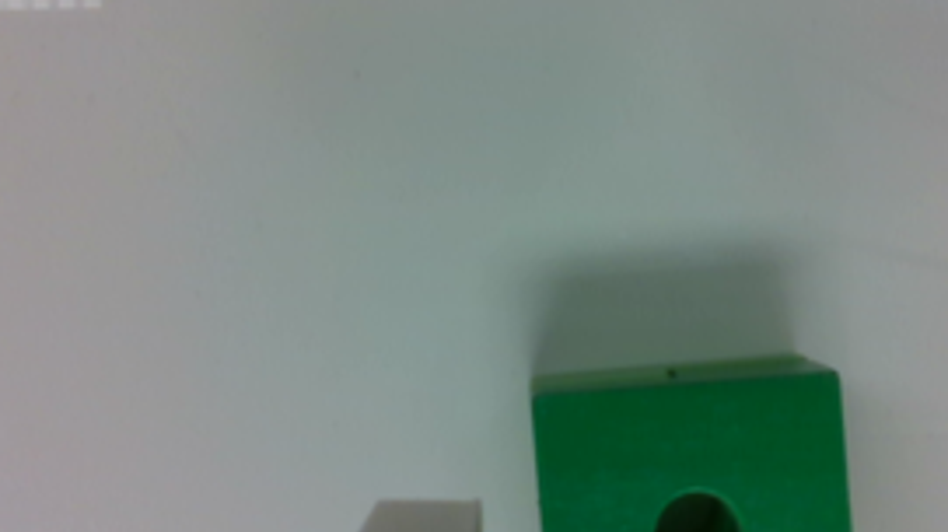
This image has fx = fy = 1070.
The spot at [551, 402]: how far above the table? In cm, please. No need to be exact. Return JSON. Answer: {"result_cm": 3}
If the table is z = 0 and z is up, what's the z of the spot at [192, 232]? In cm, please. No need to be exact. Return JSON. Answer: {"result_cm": 0}
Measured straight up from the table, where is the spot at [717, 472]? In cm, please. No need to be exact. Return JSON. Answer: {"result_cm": 3}
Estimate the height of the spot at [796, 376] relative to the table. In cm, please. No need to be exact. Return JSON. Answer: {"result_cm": 3}
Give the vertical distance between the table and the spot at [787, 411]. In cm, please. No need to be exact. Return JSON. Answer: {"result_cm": 3}
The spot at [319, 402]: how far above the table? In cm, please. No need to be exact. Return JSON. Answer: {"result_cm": 0}
